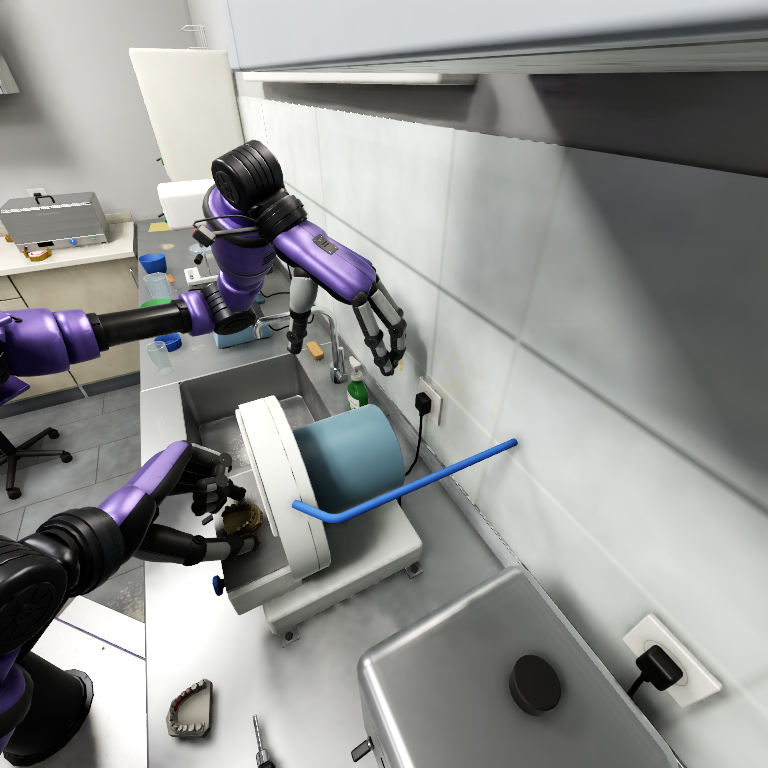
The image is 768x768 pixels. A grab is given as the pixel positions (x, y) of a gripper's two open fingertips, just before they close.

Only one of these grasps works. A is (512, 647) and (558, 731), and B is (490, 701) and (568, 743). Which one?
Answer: A

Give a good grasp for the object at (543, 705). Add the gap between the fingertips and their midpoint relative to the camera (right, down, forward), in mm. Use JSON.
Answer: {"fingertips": [[505, 656], [560, 724]], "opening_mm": 66, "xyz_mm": [145, 300, 376]}

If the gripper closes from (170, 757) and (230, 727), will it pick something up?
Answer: No

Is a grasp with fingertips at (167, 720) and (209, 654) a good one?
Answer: No

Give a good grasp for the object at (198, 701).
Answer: [[168, 744], [215, 675]]

